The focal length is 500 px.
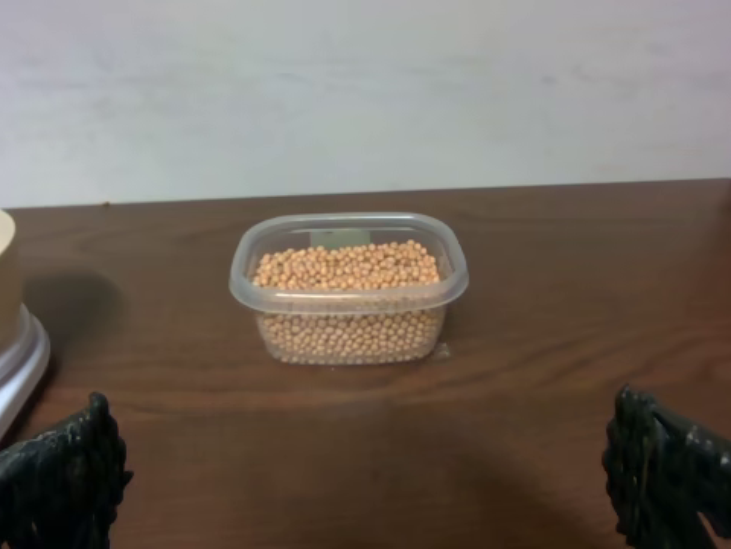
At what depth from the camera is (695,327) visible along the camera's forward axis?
15.21 inches

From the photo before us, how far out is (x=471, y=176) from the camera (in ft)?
2.03

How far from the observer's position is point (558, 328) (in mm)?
384

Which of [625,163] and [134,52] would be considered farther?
[625,163]

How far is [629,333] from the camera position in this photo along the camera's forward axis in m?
0.38

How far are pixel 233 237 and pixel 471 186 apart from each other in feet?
0.99

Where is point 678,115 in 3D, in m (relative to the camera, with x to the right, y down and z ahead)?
(0.382, -0.195, 0.605)

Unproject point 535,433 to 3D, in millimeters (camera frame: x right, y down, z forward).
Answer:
(102, 95, 298)

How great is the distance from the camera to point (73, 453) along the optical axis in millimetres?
83

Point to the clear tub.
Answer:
(349, 298)

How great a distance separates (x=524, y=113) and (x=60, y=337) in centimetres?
53.0

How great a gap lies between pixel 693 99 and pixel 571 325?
402 millimetres

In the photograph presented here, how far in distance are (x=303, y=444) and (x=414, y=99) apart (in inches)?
16.34

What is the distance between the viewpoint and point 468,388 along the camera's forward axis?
1.085 feet

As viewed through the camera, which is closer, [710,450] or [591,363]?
[710,450]

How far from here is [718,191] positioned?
1.996 ft

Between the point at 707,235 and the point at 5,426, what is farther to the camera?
the point at 707,235

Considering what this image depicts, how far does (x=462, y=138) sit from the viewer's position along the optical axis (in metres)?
0.59
